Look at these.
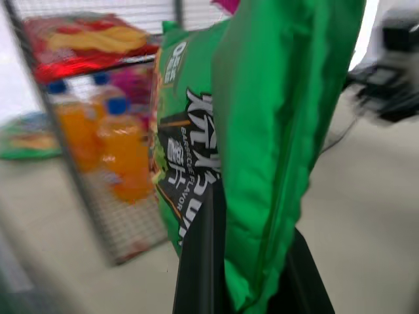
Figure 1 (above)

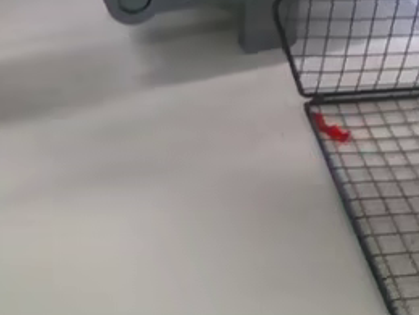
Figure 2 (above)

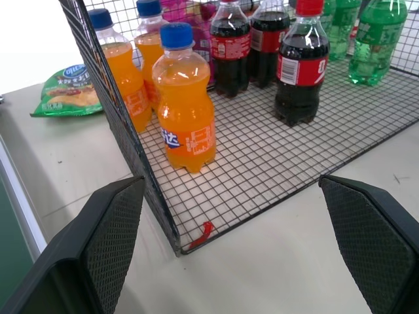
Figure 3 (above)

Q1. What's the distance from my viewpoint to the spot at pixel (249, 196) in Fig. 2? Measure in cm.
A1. 34.1

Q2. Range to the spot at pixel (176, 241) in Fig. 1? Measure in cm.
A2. 13.1

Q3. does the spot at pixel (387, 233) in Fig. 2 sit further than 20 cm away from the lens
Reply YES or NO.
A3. YES

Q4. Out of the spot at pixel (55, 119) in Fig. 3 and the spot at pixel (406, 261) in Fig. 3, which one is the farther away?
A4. spot at pixel (55, 119) in Fig. 3

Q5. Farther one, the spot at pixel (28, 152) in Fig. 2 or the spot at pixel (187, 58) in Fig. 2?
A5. spot at pixel (187, 58) in Fig. 2

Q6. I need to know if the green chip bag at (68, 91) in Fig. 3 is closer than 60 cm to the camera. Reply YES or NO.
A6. YES

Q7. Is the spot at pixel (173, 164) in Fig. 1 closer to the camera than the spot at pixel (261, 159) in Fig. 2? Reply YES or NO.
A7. YES

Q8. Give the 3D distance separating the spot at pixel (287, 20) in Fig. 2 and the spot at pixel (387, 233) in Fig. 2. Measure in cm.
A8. 18.5

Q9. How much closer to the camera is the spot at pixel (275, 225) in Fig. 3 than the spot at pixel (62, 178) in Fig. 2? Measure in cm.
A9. 10.1

